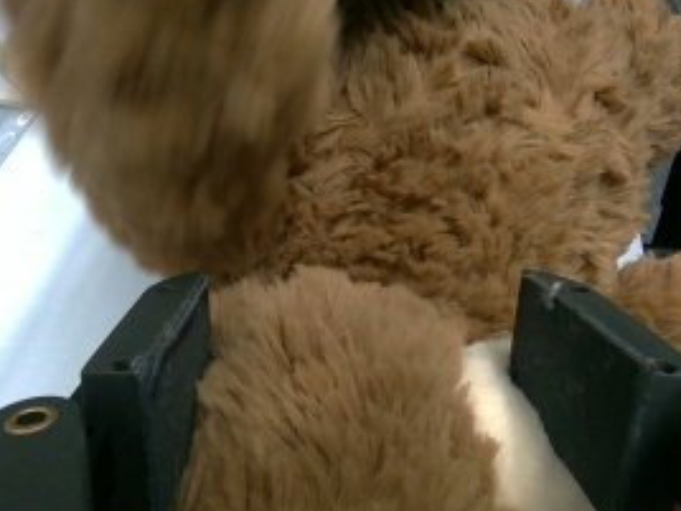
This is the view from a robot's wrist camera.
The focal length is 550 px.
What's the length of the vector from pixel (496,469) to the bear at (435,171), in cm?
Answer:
8.0
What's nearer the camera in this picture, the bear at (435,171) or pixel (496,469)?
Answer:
pixel (496,469)
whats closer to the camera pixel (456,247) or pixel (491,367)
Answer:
pixel (491,367)
